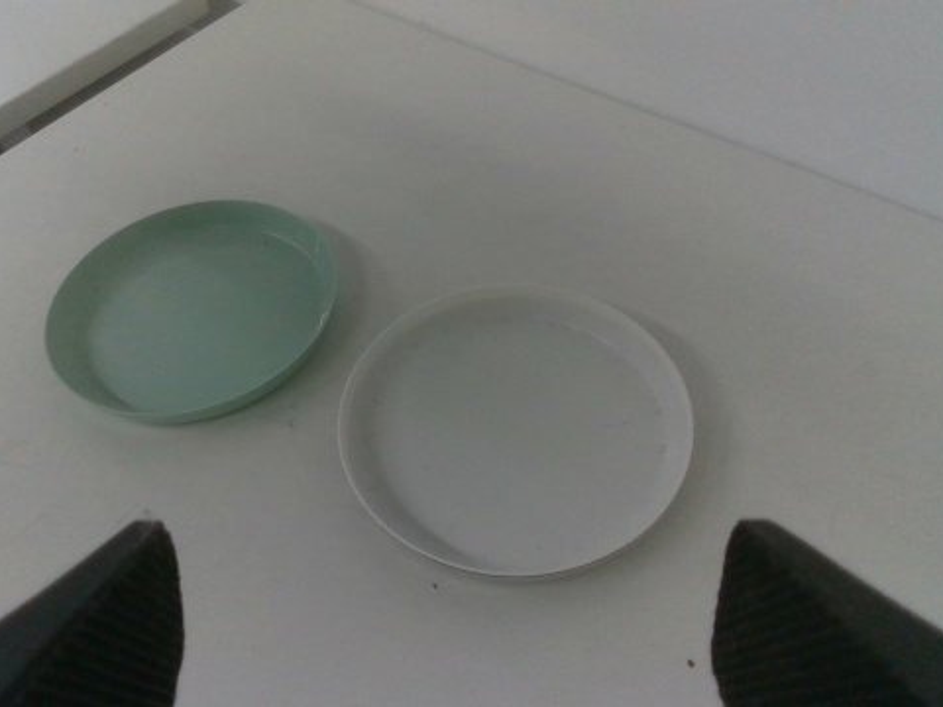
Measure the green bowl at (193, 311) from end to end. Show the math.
Real span ≈ 18.8 cm
Edge pixels: (50, 360), (335, 265)
Span in the image = √((335 − 50)² + (360 − 265)²) = 300 px
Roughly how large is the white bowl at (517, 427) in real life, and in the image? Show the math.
Real span ≈ 18.8 cm
Edge pixels: (338, 434), (692, 434)
Span in the image = 692 − 338 = 354 px
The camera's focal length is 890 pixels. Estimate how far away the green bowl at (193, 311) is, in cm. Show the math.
Distance from the camera = focal length × real span ÷ span in the image = 890 × 18.8 ÷ 300 = 55.8 cm
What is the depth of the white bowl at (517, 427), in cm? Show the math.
Distance from the camera = focal length × real span ÷ span in the image = 890 × 18.8 ÷ 354 = 47.3 cm
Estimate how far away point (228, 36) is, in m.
0.833
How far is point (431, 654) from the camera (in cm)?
41.8
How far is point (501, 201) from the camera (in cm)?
63.2
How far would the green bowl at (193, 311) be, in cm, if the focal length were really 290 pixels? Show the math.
Distance from the camera = focal length × real span ÷ span in the image = 290 × 18.8 ÷ 300 = 18.2 cm
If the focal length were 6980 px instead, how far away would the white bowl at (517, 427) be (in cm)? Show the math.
Distance from the camera = focal length × real span ÷ span in the image = 6980 × 18.8 ÷ 354 = 370.7 cm
